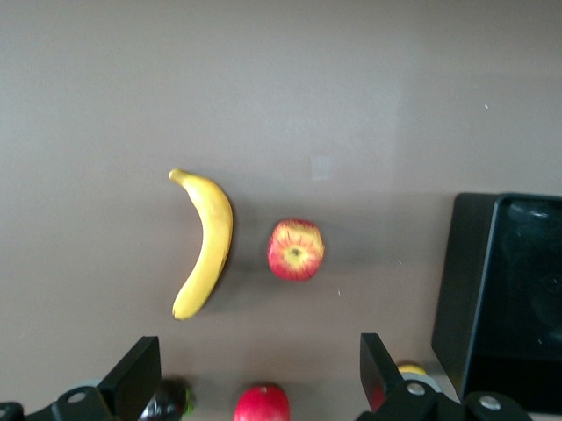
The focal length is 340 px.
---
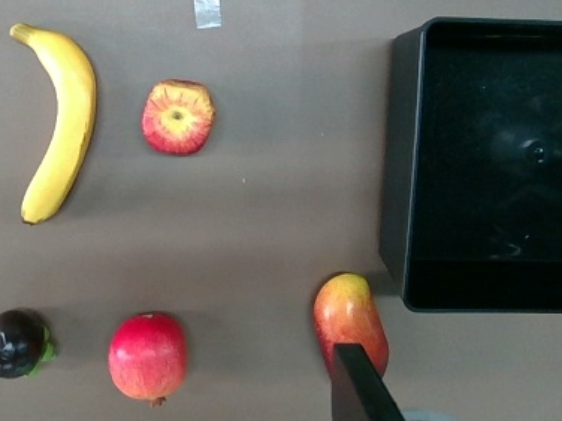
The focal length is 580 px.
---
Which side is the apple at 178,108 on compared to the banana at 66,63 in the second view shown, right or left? right
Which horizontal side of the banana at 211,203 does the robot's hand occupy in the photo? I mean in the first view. right
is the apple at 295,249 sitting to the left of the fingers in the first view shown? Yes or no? no
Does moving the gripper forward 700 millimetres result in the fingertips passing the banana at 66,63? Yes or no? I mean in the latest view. yes
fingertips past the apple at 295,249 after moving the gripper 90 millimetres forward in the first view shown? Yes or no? no
